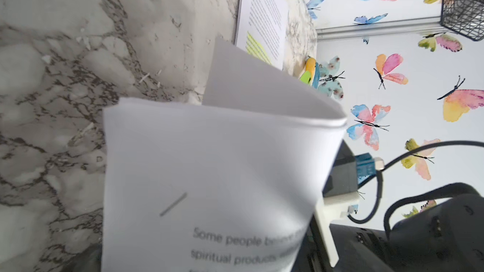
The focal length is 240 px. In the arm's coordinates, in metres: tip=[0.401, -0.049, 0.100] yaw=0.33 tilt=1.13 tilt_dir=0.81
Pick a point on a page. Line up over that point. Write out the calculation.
Page: at (262, 18)
Spot straight below the gripper: (86, 212)
Gap right in the image: about 0.266 m
Gap up in the image: about 0.176 m
Image right, in the arm's axes = (cos(yaw), sin(yaw)) = (cos(0.33), sin(0.33)) = (0.946, 0.324)
Image up, in the arm's axes = (-sin(yaw), cos(yaw)) = (-0.324, 0.946)
Move = gap right * image right + gap up * image up = 0.266 * (0.946, 0.324) + 0.176 * (-0.324, 0.946) = (0.195, 0.253) m
Goal = tip + move = (0.401, -0.049) + (0.195, 0.253) = (0.596, 0.204) m
Distance to move = sqrt(0.195^2 + 0.253^2) = 0.319 m
Lined up before moving (within 0.02 m)? 0.319 >= 0.02, so no
